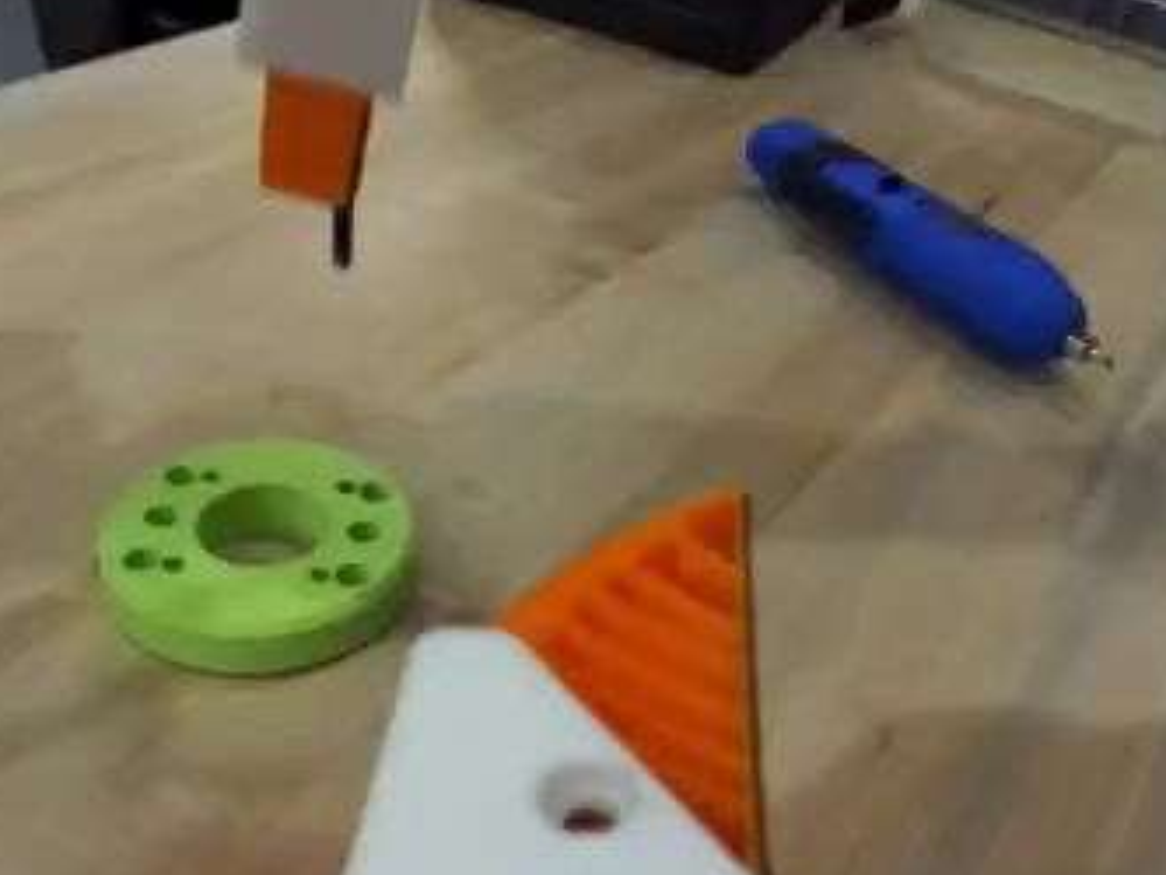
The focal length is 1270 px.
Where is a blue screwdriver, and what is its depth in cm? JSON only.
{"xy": [950, 264], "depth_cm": 55.2}
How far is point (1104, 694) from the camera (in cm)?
40.4
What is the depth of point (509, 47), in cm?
75.7
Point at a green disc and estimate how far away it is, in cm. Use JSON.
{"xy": [257, 537], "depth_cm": 39.5}
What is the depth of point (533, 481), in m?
0.442
